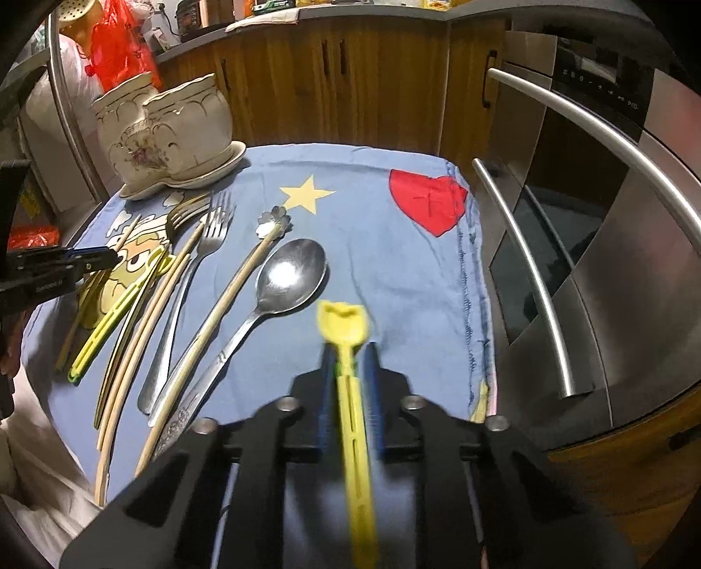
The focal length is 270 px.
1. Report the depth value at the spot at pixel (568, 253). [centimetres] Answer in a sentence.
From the viewpoint of this photo, the spot at pixel (568, 253) is 27.5 cm away.
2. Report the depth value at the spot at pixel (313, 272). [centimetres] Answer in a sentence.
From the viewpoint of this photo, the spot at pixel (313, 272) is 15.6 cm away.
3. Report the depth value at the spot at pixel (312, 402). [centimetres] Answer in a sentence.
From the viewpoint of this photo, the spot at pixel (312, 402) is 8.3 cm away.
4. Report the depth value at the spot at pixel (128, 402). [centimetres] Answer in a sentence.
From the viewpoint of this photo, the spot at pixel (128, 402) is 11.1 cm away.
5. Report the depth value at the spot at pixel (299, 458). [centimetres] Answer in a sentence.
From the viewpoint of this photo, the spot at pixel (299, 458) is 6.7 cm away.
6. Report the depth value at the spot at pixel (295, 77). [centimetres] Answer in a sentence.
From the viewpoint of this photo, the spot at pixel (295, 77) is 77.8 cm away.
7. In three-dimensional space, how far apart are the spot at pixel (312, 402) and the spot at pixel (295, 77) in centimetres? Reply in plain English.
Straight-line distance, the spot at pixel (312, 402) to the spot at pixel (295, 77): 110.0 cm.
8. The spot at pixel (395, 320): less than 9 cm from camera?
no
